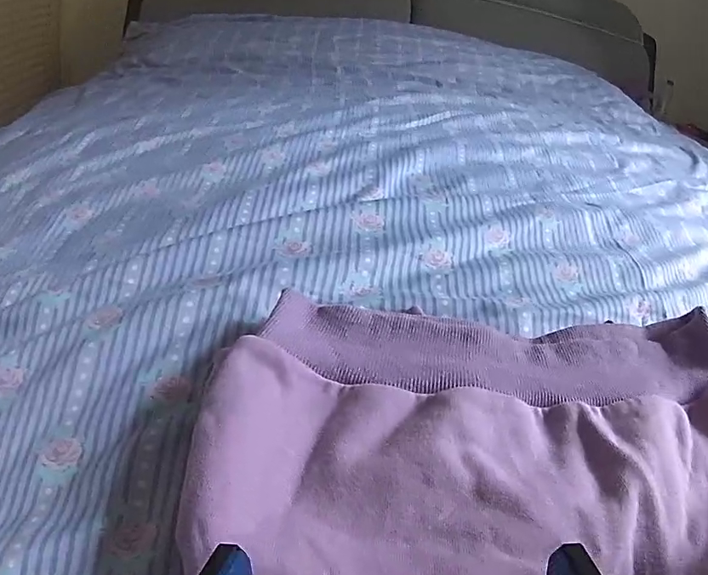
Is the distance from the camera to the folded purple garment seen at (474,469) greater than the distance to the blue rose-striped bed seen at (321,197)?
No.
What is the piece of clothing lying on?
The piece of clothing is lying on the bed.
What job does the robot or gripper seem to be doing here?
Folding clothes
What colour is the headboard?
The headboard is grey.
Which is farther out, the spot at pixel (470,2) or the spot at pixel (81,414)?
The spot at pixel (470,2).
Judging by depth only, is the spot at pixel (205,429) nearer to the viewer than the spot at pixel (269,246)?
Yes.
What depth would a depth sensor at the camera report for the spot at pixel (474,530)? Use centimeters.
About 17.7 cm.
